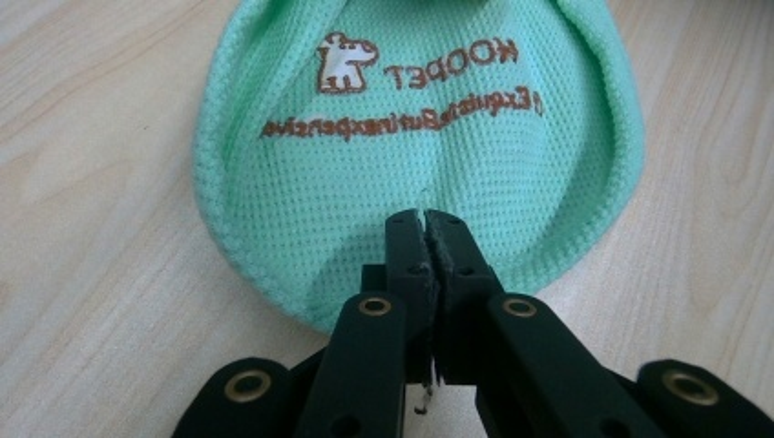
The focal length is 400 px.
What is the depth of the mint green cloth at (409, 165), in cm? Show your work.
True span ≈ 12.7 cm
Edges: (194, 165), (639, 165)
Apparent span = 639 − 194 = 445 px
Distance from the camera = focal length × true span ÷ apparent span = 400 × 12.7 ÷ 445 = 11.4 cm
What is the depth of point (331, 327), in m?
0.087
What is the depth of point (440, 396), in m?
0.097
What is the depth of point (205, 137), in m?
0.097
